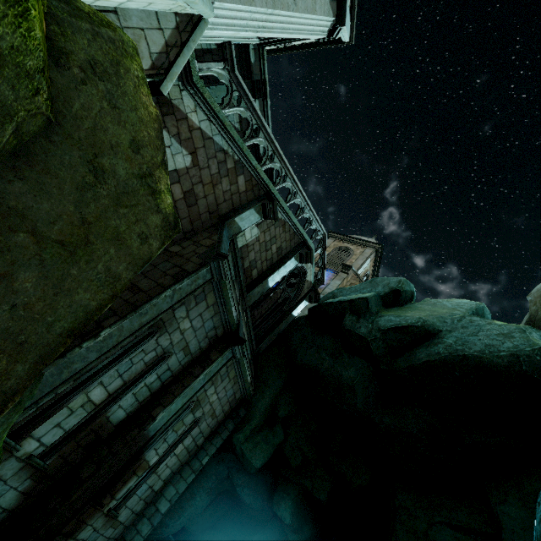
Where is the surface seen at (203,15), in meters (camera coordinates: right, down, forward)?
(-1.27, -4.81, 5.11)

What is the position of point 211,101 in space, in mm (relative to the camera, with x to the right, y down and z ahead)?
(-1452, -4188, 6684)

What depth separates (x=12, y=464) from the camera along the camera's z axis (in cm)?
491

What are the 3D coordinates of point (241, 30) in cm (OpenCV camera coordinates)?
(-67, -552, 623)

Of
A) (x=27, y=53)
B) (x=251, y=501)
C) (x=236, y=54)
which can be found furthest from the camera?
(x=251, y=501)

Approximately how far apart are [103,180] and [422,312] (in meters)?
10.1

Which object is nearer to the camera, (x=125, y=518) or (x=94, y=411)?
(x=94, y=411)

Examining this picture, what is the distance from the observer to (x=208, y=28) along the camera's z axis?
18.4ft

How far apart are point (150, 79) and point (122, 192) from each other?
434 cm

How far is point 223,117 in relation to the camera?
23.3ft

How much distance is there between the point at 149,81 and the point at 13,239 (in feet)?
17.3

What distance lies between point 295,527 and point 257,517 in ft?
10.9

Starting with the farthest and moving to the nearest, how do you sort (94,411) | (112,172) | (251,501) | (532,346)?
(251,501) → (532,346) → (94,411) → (112,172)

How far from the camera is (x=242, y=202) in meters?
8.92

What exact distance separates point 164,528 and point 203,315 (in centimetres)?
798

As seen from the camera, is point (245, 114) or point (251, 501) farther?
point (251, 501)

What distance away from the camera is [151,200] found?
234 cm

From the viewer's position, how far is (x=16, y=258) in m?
1.38

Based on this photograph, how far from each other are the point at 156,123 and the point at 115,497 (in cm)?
930

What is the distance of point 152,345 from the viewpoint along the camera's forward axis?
658cm

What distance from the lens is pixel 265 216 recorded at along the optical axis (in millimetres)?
9273

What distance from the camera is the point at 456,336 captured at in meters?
7.89
